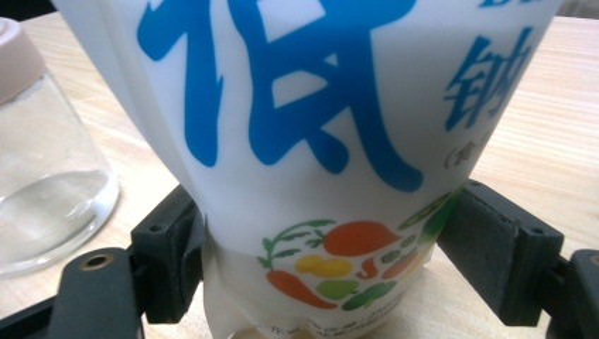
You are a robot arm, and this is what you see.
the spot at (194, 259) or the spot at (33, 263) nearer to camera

The spot at (194, 259)

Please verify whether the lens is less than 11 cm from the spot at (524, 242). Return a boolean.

True

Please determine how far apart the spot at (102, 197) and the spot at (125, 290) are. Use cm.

12.7 cm

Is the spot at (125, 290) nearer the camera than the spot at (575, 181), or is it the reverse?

The spot at (125, 290)

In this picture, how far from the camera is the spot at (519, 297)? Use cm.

6.7 cm

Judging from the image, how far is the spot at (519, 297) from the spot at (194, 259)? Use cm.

7.3 cm

